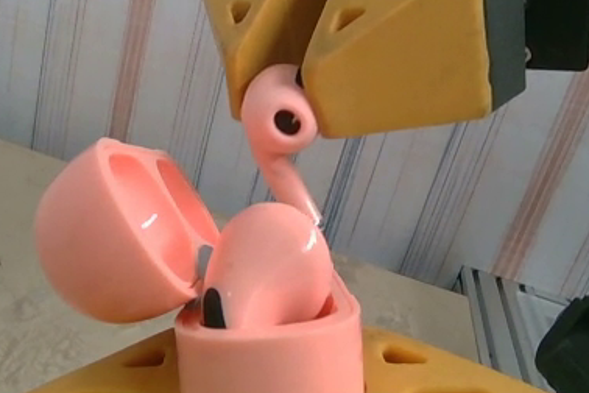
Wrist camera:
Work out how far the salmon-pink charging case @ (122, 228) is from the camera's viewpoint. Answer in centimetres.
6.1
From this photo, how wide is the salmon-pink charging case @ (122, 228), in centimetres?
2.0
